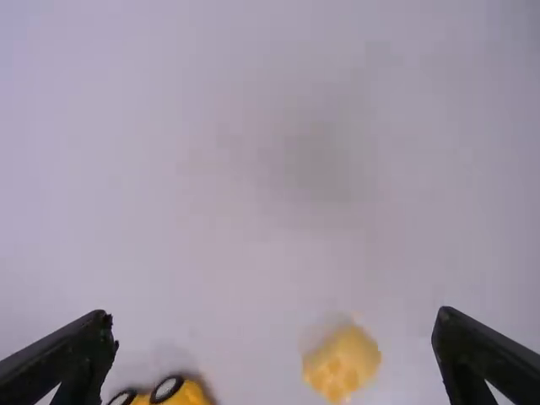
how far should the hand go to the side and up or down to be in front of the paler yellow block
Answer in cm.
right: 5.2 cm, then down: 12.7 cm

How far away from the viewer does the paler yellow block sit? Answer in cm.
23.2 cm

